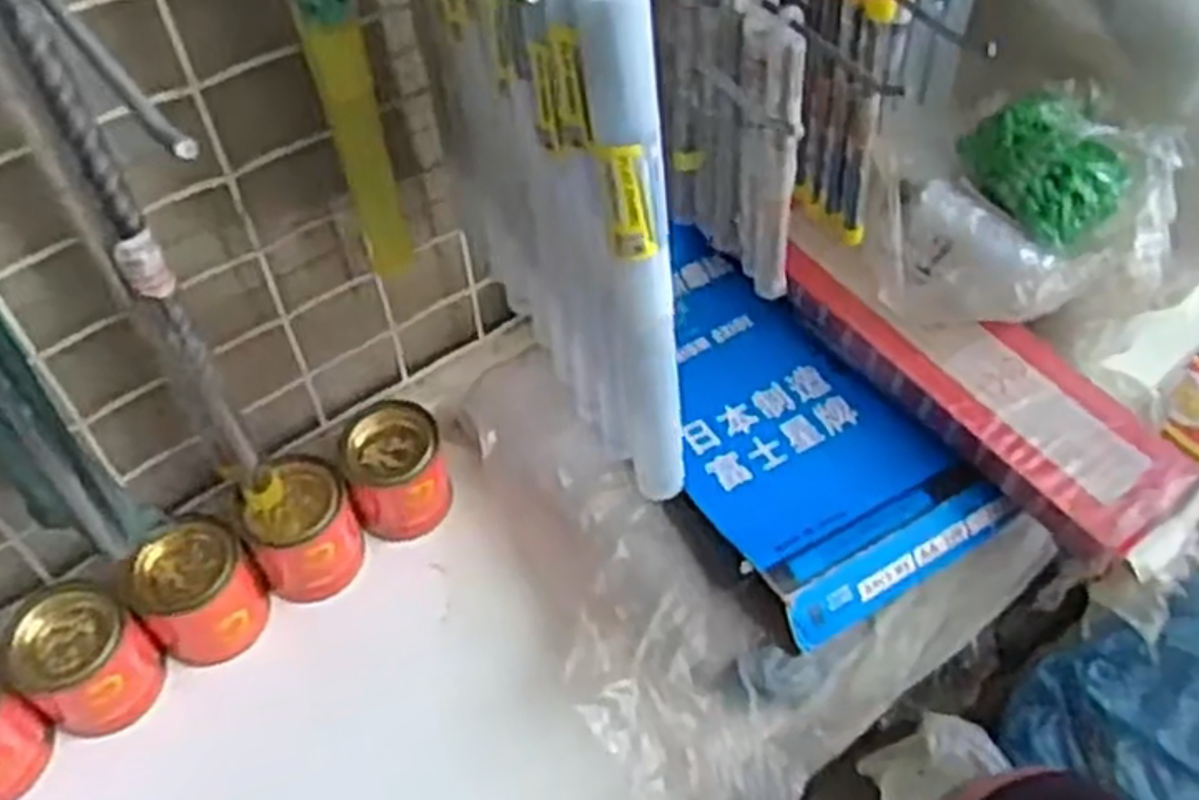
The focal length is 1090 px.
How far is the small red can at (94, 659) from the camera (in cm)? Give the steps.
Endpoints: (28, 600), (144, 715)
Actual size ~ 8.1 cm
Apparent size = sqrt((144 - 28)**2 + (715 - 600)**2) = 163 px
Depth = focal length * actual size / apparent size = 1090 * 8.1 / 163 = 54.2 cm
